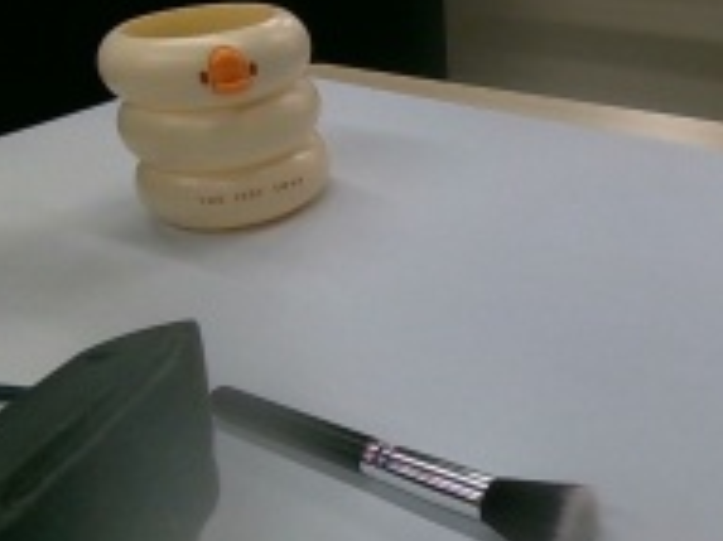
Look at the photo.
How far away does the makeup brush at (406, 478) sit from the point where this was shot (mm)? around 250 millimetres
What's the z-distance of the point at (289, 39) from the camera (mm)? around 421 millimetres
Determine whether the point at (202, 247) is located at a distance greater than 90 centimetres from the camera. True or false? false
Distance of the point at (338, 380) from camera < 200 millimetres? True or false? false
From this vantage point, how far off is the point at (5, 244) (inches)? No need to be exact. around 19 inches
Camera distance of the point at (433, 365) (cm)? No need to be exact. around 31 centimetres
